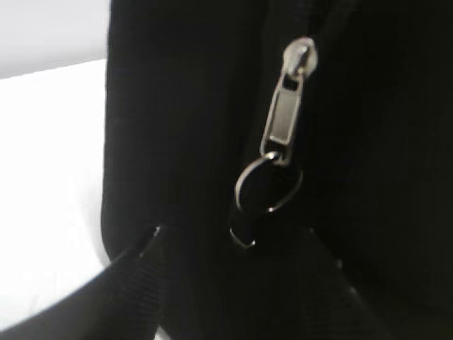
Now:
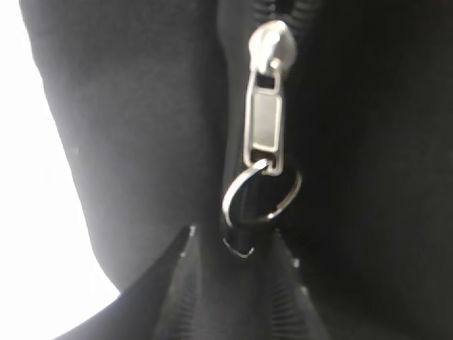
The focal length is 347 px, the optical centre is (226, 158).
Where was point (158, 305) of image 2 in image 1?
on the gripper
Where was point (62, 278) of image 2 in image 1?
[68, 249]
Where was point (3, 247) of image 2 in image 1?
[18, 214]
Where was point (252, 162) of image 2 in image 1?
[265, 152]
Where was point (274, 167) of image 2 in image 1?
[283, 159]
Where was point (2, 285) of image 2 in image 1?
[12, 246]
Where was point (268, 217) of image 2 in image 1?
[269, 210]
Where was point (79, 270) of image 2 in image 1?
[84, 246]
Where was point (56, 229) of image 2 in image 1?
[70, 207]
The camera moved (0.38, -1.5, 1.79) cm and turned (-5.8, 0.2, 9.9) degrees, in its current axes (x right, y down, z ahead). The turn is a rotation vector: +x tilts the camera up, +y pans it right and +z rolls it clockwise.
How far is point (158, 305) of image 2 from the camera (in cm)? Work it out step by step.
In image 1: it moves with the camera, so can't triangulate
Depth by eye ~ 7.2 cm
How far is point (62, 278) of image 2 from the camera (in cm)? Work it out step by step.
In image 1: (68, 249)
Lens distortion: small
With the camera's turn undone = (68, 249) rotated by (5.8, -0.2, -9.9) degrees = (85, 238)
Disparity in y = 238 - 278 = -40 px
Pixels from centre = 238 - 158 = 80 px
Depth = (focal length * move down - pixels from centre * move ahead) / disparity = (347 * (-1.5) - 80 * 1.79) / (-40) = (-520.5 - 143.2) / (-40) = -663.7 / (-40) = 16.6 cm
